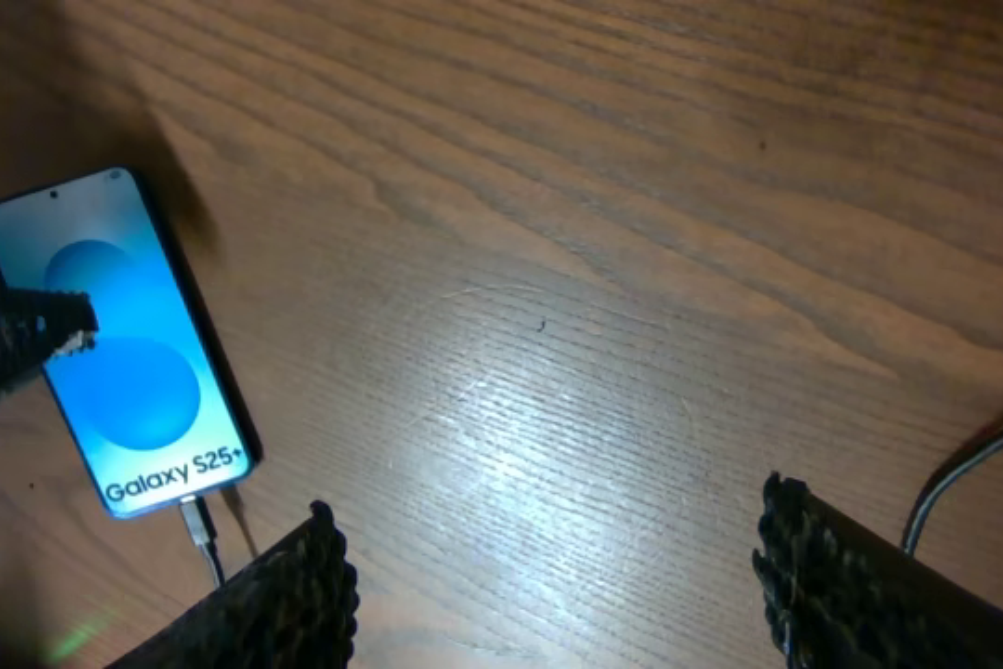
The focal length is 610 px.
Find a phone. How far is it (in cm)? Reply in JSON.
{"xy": [77, 235], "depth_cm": 27.3}
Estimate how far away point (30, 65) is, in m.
0.280
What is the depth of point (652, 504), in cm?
24.6
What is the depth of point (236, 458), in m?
0.292
